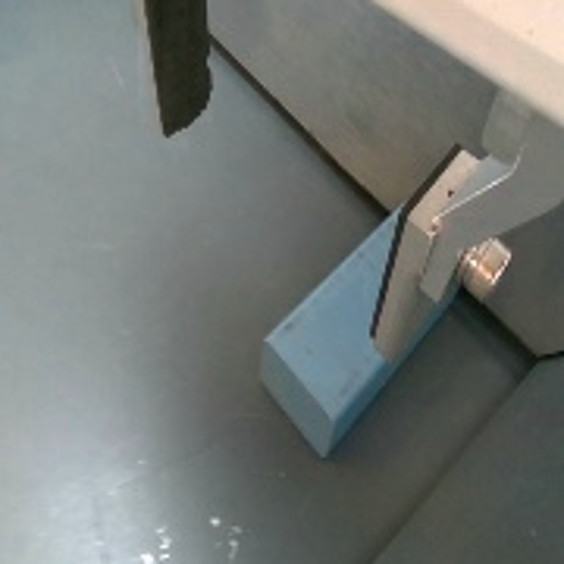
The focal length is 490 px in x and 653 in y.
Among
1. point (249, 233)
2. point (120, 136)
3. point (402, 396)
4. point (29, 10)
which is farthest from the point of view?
point (29, 10)

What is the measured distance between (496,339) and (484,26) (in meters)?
0.200

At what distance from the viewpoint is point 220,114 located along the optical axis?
0.318 m

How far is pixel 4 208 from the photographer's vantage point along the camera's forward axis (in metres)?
0.262

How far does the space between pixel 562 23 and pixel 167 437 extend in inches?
7.13

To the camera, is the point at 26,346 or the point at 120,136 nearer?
the point at 26,346

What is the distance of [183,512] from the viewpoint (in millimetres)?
192

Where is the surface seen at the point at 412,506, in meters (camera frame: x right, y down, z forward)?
(0.054, 0.070, 0.203)

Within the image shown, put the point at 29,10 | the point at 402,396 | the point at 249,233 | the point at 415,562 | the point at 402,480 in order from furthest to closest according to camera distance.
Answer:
the point at 29,10
the point at 249,233
the point at 402,396
the point at 402,480
the point at 415,562

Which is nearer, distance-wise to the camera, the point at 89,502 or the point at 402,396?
the point at 89,502

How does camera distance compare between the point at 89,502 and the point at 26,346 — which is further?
the point at 26,346

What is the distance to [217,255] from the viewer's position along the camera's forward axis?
25.9 cm

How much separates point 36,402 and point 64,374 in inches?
0.58

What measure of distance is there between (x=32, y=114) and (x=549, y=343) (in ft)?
1.011

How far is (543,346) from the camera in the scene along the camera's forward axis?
23.3cm

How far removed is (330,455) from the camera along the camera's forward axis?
21.1 cm

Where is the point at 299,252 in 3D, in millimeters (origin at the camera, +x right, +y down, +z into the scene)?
(9, -12, 265)

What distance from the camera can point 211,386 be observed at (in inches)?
8.69

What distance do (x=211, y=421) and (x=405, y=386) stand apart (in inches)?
3.58

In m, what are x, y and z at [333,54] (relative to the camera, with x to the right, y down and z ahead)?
(0.031, -0.102, 0.297)

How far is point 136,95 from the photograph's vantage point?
0.321 metres

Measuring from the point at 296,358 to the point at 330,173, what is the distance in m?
0.123

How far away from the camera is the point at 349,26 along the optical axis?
29.2 centimetres
